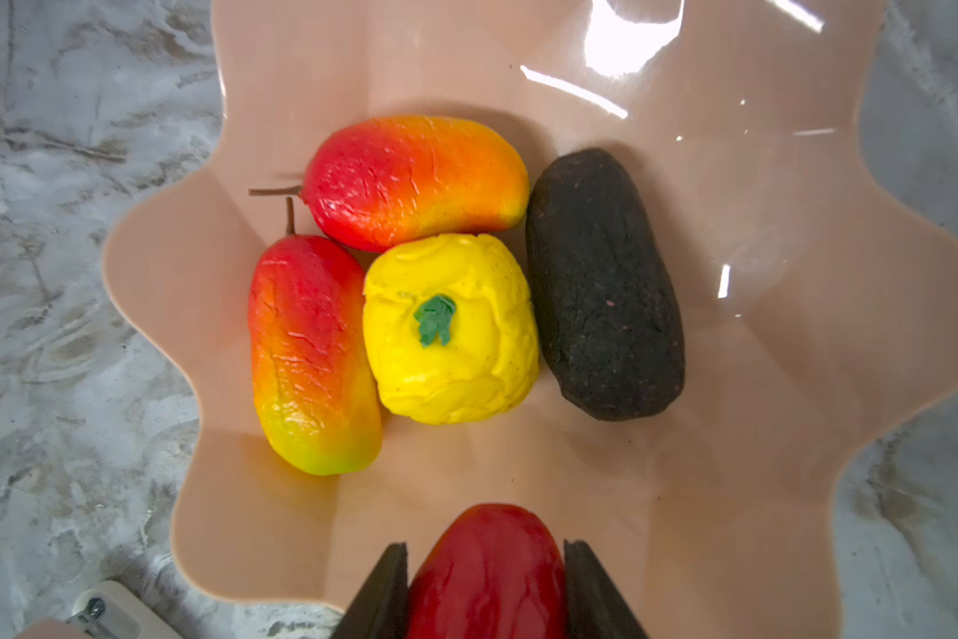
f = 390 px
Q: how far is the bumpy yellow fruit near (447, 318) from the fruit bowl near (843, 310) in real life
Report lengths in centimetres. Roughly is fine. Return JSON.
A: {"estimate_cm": 12}
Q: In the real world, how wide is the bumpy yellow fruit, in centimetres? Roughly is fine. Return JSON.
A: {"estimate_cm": 5}
